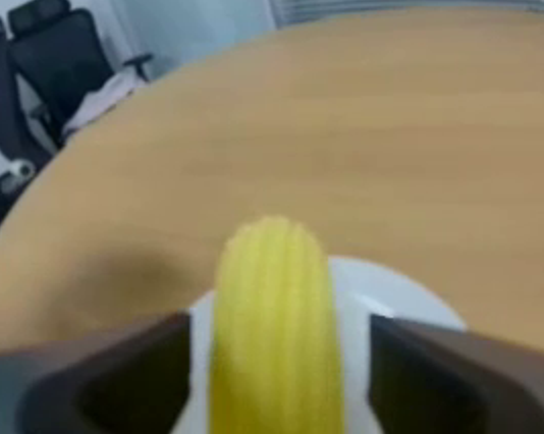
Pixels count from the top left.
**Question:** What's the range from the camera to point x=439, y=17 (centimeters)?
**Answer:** 50.1 cm.

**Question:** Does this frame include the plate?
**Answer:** Yes.

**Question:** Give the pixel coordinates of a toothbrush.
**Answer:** Can't see any toothbrush.

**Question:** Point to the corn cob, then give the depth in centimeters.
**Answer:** x=276, y=412, 8.3 cm

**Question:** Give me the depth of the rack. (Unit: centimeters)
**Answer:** No rack in this image.

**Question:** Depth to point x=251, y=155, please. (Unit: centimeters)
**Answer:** 27.2 cm.

